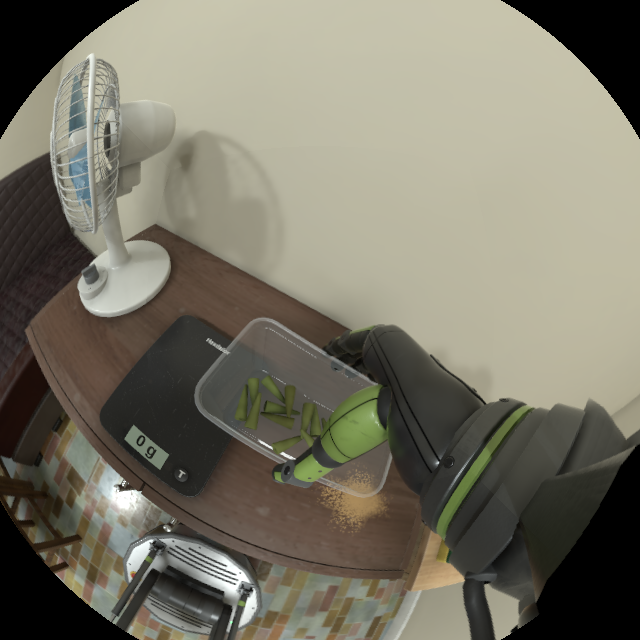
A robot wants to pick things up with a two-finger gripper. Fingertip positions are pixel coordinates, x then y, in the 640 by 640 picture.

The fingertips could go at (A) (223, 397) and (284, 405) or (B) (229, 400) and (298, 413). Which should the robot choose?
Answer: B

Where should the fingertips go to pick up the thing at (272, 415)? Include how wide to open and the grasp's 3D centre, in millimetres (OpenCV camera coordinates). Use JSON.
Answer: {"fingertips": [[232, 393], [298, 425]], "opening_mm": 88, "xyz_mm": [-65, 107, 244]}

